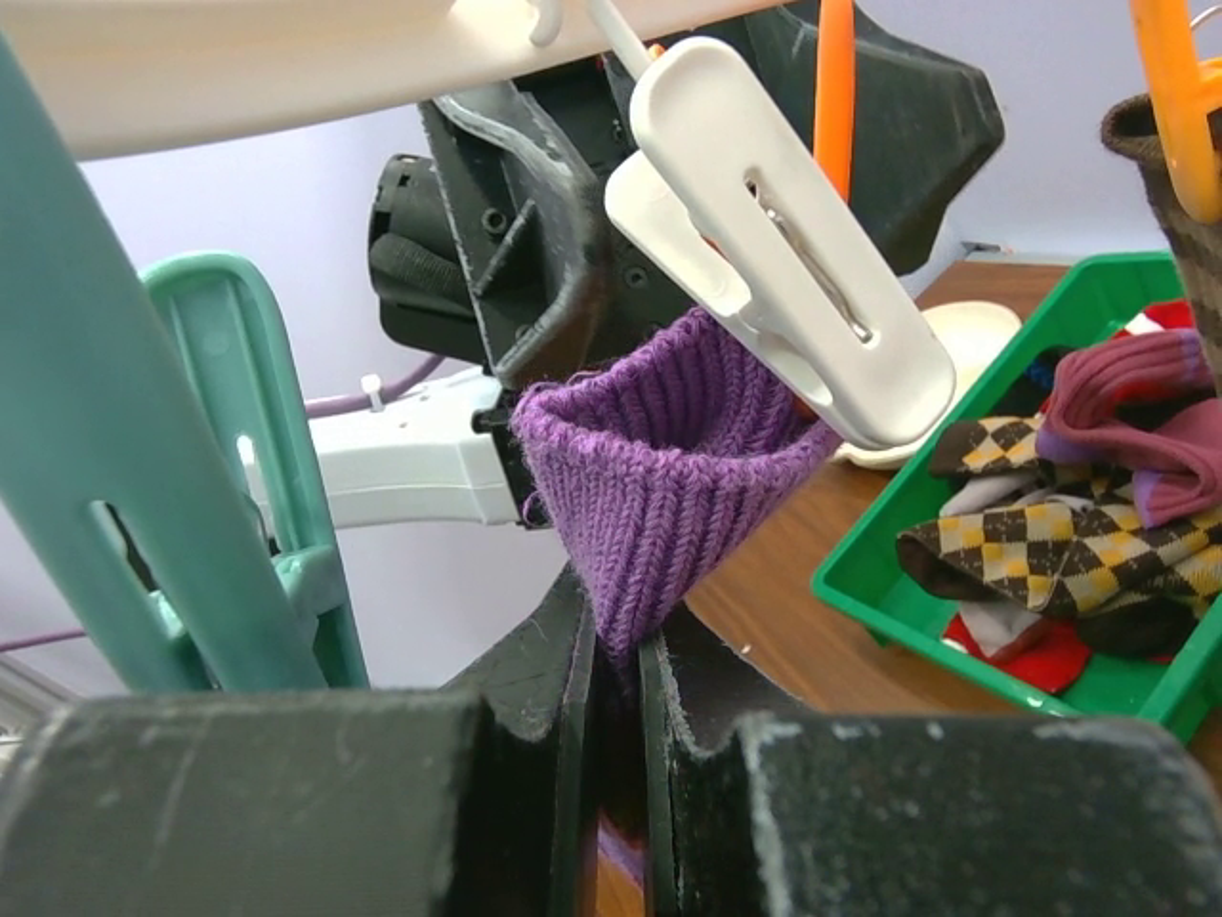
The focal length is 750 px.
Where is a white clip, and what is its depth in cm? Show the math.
Position in the image: (783, 251)
Opposite edges: (703, 307), (844, 205)
Size in pixels = √((844 - 703)² + (307 - 205)²) = 174 px
Actual size ≈ 2.3 cm
Depth = focal length × actual size / size in pixels = 750 × 2.3 / 174 = 9.9 cm
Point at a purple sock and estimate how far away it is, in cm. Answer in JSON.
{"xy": [659, 461], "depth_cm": 8.8}
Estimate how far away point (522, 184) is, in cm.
16.3
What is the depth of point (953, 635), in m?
0.464
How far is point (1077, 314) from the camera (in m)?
0.609
